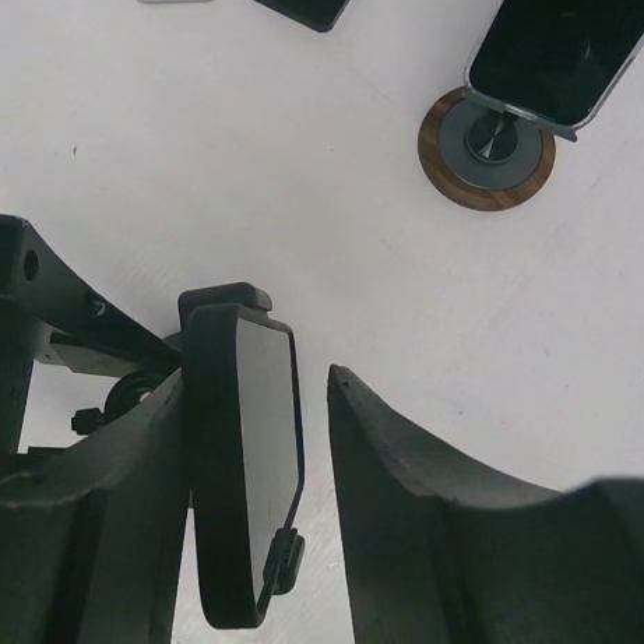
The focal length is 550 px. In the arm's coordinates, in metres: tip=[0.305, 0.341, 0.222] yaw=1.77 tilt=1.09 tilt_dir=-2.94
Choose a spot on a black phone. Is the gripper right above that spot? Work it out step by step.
Black phone: at (240, 363)
Spot straight below the gripper: (263, 380)
Offset right in the image: about -0.005 m
Offset up in the image: about 0.001 m
Image right, in the arm's axes = (cos(yaw), sin(yaw)) = (cos(1.77), sin(1.77)) = (-0.198, 0.980)
Image up, in the arm's axes = (-sin(yaw), cos(yaw)) = (-0.980, -0.198)
Move = offset right * image right + offset up * image up = -0.005 * (-0.198, 0.980) + 0.001 * (-0.980, -0.198) = (0.000, -0.005) m
Target = tip + move = (0.305, 0.341) + (0.000, -0.005) = (0.305, 0.336) m
Distance to move = sqrt(0.000^2 + (-0.005)^2) = 0.005 m
Lined up (within 0.02 m)? 0.005 < 0.02, so yes
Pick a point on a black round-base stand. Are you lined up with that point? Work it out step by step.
Black round-base stand: at (485, 158)
Spot straight below the gripper: (263, 380)
Offset right in the image: about 0.145 m
Offset up in the image: about 0.167 m
Image right, in the arm's axes = (cos(yaw), sin(yaw)) = (cos(1.77), sin(1.77)) = (-0.198, 0.980)
Image up, in the arm's axes = (-sin(yaw), cos(yaw)) = (-0.980, -0.198)
Move = offset right * image right + offset up * image up = 0.145 * (-0.198, 0.980) + 0.167 * (-0.980, -0.198) = (-0.192, 0.109) m
Target = tip + move = (0.305, 0.341) + (-0.192, 0.109) = (0.113, 0.450) m
Distance to move = sqrt((-0.192)^2 + 0.109^2) = 0.221 m
Lined up (within 0.02 m)? 0.221 >= 0.02, so no
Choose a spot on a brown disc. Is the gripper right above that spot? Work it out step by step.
Brown disc: at (451, 186)
Spot straight below the gripper: (263, 380)
Offset right in the image: about 0.122 m
Offset up in the image: about 0.148 m
Image right, in the arm's axes = (cos(yaw), sin(yaw)) = (cos(1.77), sin(1.77)) = (-0.198, 0.980)
Image up, in the arm's axes = (-sin(yaw), cos(yaw)) = (-0.980, -0.198)
Move = offset right * image right + offset up * image up = 0.122 * (-0.198, 0.980) + 0.148 * (-0.980, -0.198) = (-0.169, 0.090) m
Target = tip + move = (0.305, 0.341) + (-0.169, 0.090) = (0.136, 0.431) m
Distance to move = sqrt((-0.169)^2 + 0.090^2) = 0.191 m
Lined up (within 0.02 m)? 0.191 >= 0.02, so no
